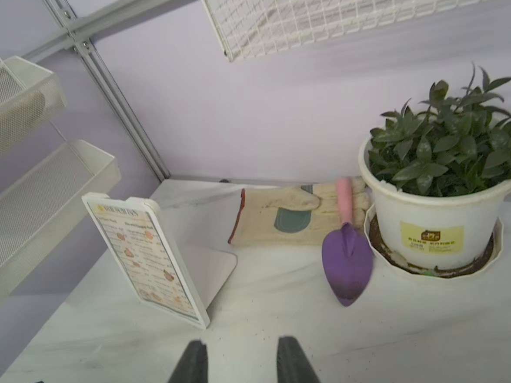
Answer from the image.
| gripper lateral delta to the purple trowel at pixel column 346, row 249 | Right: 155 mm |
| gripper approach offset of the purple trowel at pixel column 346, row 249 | 285 mm |
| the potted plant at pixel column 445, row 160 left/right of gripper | Right |
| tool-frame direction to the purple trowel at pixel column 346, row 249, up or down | Down |
